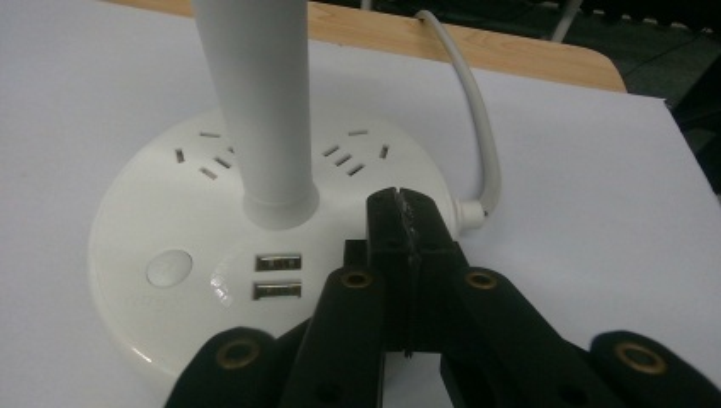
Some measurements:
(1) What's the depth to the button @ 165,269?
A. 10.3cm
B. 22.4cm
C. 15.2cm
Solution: A
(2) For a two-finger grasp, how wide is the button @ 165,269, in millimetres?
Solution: 12mm.
